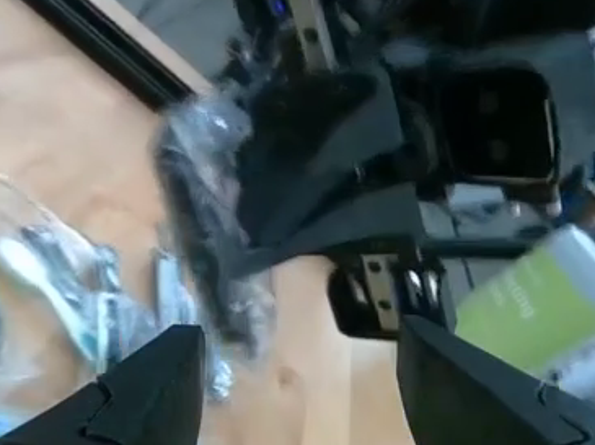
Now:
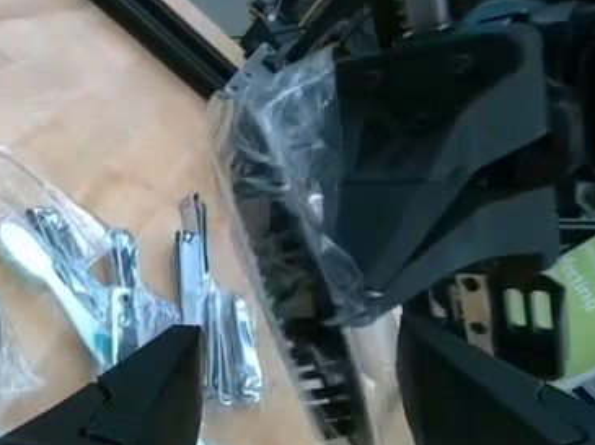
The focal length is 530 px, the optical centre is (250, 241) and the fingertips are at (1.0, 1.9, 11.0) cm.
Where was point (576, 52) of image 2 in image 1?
[431, 86]
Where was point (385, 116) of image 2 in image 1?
[293, 135]
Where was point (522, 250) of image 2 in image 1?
[393, 230]
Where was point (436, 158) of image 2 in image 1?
[315, 159]
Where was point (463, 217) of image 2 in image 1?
[342, 203]
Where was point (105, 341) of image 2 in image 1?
[91, 340]
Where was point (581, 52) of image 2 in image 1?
[435, 86]
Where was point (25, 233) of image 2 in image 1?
[22, 248]
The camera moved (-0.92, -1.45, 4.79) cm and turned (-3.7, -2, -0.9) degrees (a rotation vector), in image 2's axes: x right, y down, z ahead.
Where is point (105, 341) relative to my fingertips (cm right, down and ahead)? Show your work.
Match in image 1: (91, 340)
Lens distortion: small
Without the rotation = (91, 340) rotated by (3.7, 2, 0.9) degrees = (111, 302)
Parallax in y = 302 - 341 = -39 px
Pixels from centre = 302 - 241 = 61 px
Depth = (focal length * move down - pixels from centre * move ahead) / parallax = (530 * (-1.45) - 61 * 4.79) / (-39) = (-768.5 - 292.19) / (-39) = -1060.69 / (-39) = 27.2 cm
Right of the camera = (x - centre x) * depth / focal length = (105 - 250) * 27.2 / 530 = -7.4 cm
Down from the camera = (y - centre y) * depth / focal length = (341 - 241) * 27.2 / 530 = 5.1 cm
Offset = (right, down, depth) - fingertips = (-7.4, 5.1, 27.2) - (1.0, 1.9, 11.0) = (-8.4, 3.2, 16.2) cm
Between the fingers? no
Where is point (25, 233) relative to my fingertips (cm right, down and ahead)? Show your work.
Match in image 1: (22, 248)
Lens distortion: small
Without the rotation = (22, 248) rotated by (3.7, 2, 0.9) degrees = (43, 210)
Parallax in y = 210 - 233 = -23 px
Pixels from centre = 210 - 241 = -31 px
Depth = (focal length * move down - pixels from centre * move ahead) / parallax = (530 * (-1.45) - (-31) * 4.79) / (-23) = (-768.5 - (-148.49)) / (-23) = -620.01 / (-23) = 27.0 cm
Right of the camera = (x - centre x) * depth / focal length = (25 - 250) * 27.0 / 530 = -11.5 cm
Down from the camera = (y - centre y) * depth / focal length = (233 - 241) * 27.0 / 530 = -0.4 cm
Offset = (right, down, depth) - fingertips = (-11.5, -0.4, 27.0) - (1.0, 1.9, 11.0) = (-12.5, -2.3, 16.0) cm
Between the fingers? no
